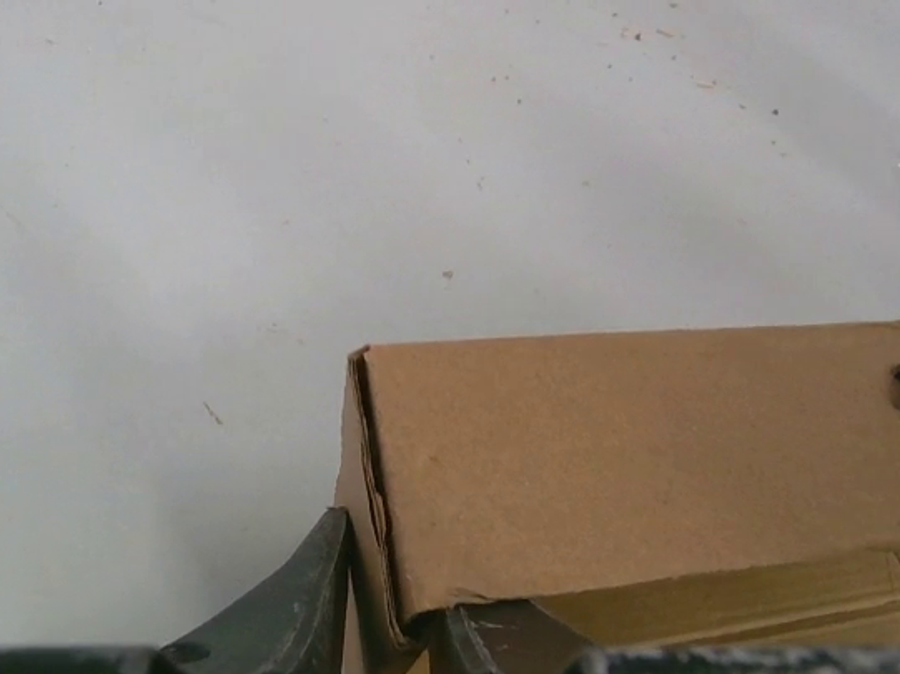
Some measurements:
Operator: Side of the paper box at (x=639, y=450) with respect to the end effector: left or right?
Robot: Right.
